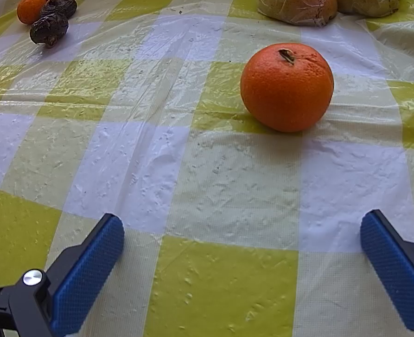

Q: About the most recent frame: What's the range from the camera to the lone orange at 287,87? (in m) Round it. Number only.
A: 0.11
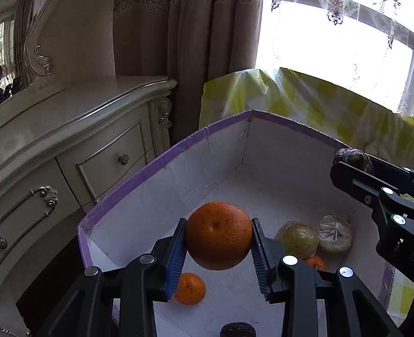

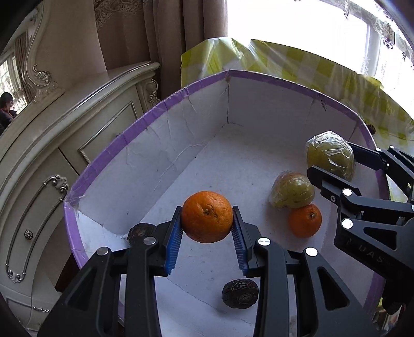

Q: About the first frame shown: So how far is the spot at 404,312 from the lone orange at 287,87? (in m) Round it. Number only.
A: 0.10
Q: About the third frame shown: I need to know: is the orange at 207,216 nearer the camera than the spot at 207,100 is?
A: Yes.
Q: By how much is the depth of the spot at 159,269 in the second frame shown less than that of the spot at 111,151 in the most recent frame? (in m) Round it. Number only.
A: 0.06
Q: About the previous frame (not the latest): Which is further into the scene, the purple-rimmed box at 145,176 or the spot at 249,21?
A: spot at 249,21
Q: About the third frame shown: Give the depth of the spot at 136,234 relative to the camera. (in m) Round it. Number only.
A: 0.16
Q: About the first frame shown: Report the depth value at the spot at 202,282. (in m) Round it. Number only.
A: 0.11
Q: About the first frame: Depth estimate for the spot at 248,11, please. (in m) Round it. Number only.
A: 0.20
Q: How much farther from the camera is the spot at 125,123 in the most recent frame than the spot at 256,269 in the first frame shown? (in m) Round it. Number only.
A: 0.29
